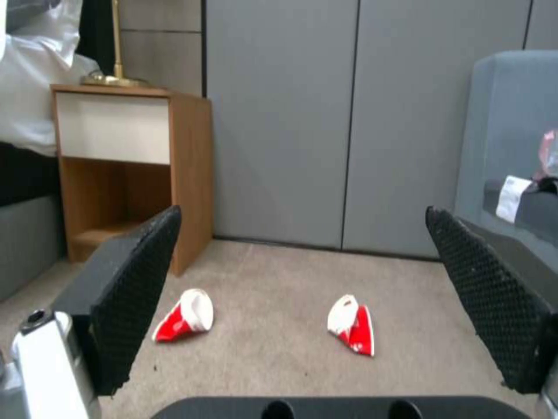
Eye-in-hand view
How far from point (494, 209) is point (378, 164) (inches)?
About 15.2 inches.
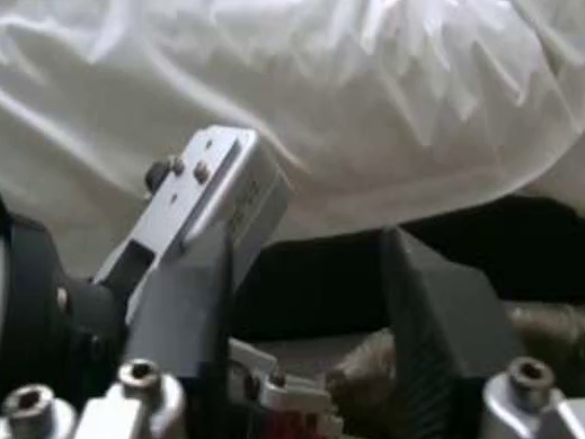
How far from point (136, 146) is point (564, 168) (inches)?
About 24.3 inches.
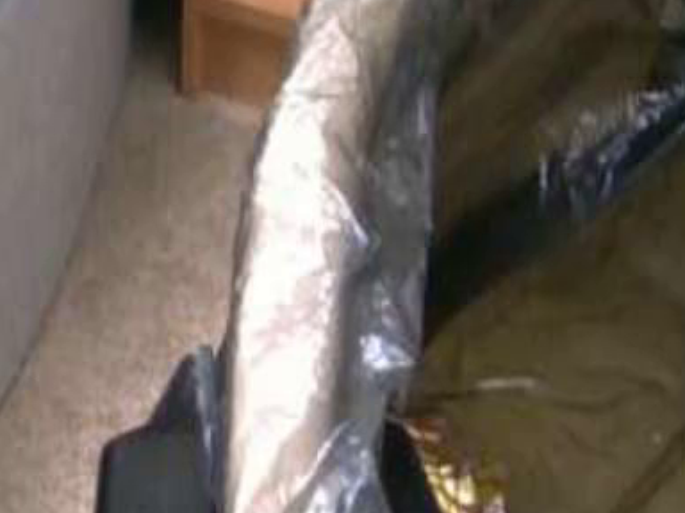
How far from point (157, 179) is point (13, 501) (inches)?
About 9.4 inches.
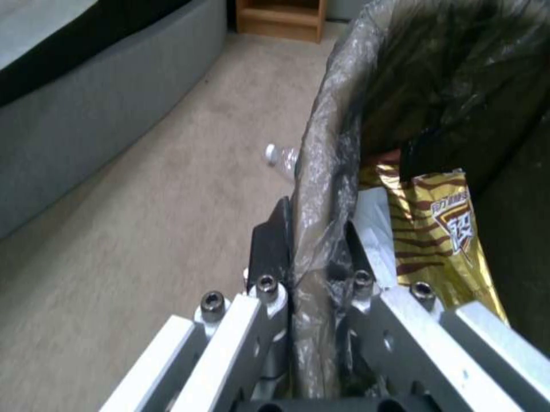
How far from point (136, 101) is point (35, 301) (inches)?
About 16.8 inches.
